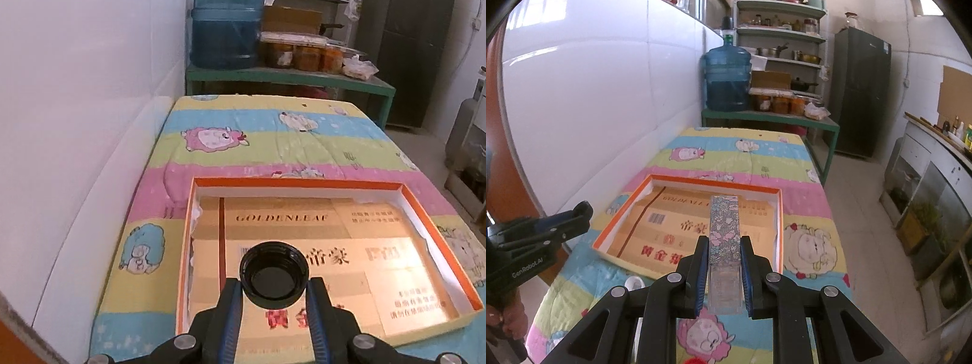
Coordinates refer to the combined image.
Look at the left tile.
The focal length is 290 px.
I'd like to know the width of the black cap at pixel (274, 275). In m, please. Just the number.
0.030
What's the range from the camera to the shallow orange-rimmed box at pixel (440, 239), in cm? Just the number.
31.6
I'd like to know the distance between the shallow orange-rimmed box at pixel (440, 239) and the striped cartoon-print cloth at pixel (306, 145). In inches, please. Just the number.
11.8
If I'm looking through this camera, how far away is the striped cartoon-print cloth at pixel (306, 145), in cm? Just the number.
52.8
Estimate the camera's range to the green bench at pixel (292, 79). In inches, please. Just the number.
37.9
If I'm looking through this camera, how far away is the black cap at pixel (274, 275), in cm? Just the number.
12.7
